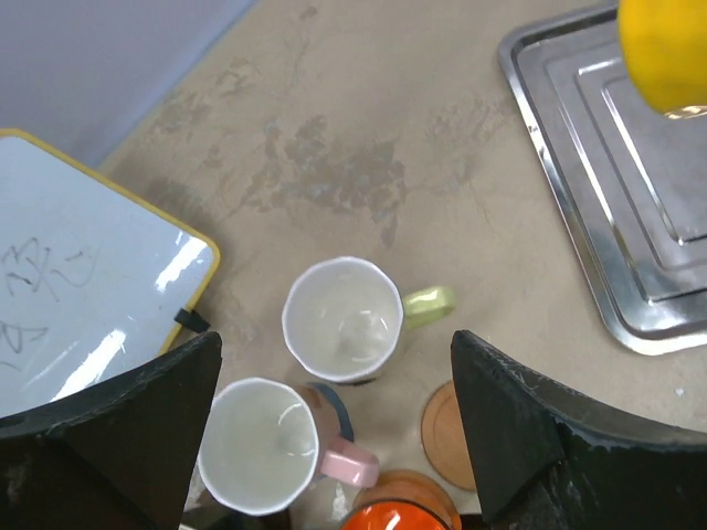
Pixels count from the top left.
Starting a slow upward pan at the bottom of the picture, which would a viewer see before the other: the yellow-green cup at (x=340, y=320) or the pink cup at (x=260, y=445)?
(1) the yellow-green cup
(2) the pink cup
2

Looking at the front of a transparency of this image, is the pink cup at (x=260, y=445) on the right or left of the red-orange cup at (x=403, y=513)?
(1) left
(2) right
1

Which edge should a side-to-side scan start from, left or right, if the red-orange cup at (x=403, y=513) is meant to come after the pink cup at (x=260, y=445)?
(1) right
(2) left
2

